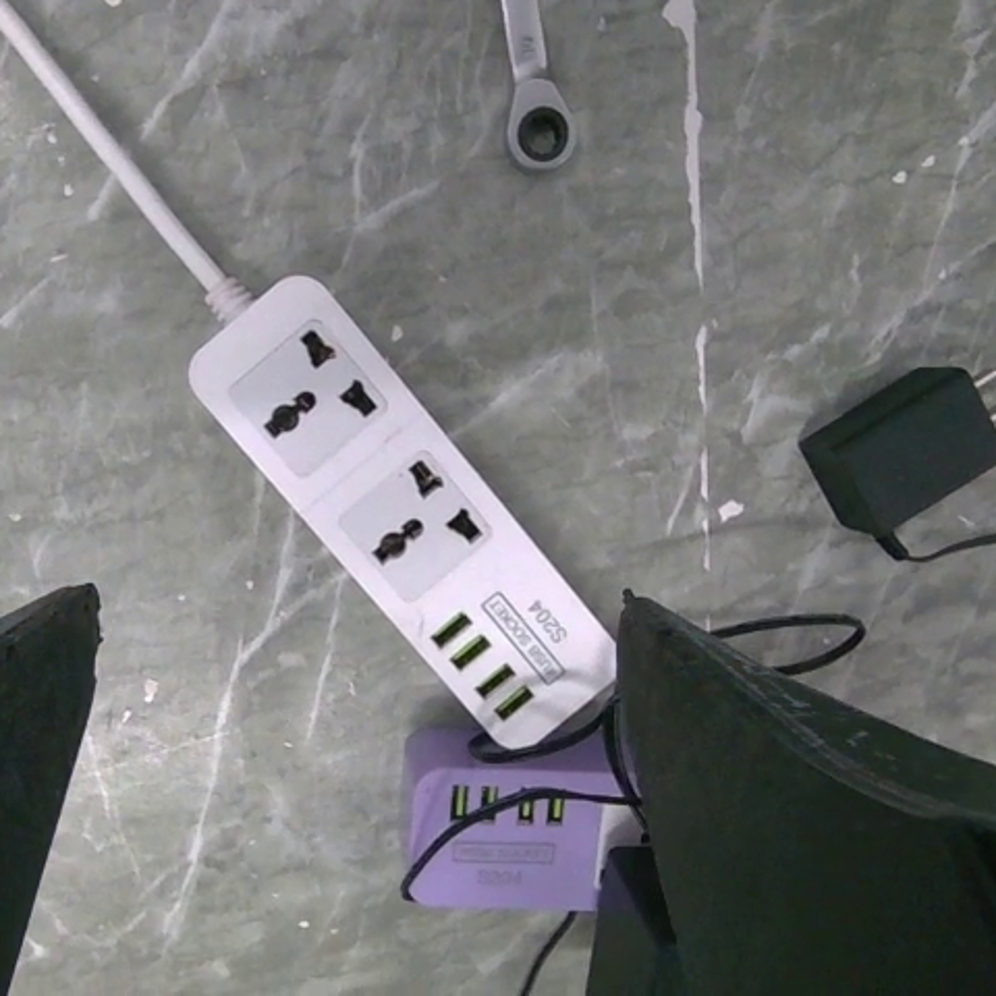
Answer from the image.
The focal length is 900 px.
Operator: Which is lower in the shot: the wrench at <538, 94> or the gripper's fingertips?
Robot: The gripper's fingertips
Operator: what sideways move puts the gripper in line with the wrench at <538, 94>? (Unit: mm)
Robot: 49 mm right
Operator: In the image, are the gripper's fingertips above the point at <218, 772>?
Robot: Yes
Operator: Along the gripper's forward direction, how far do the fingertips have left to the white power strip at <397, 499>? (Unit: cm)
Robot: About 8.9 cm
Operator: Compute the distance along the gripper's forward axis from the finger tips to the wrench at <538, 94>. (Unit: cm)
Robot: About 18.9 cm
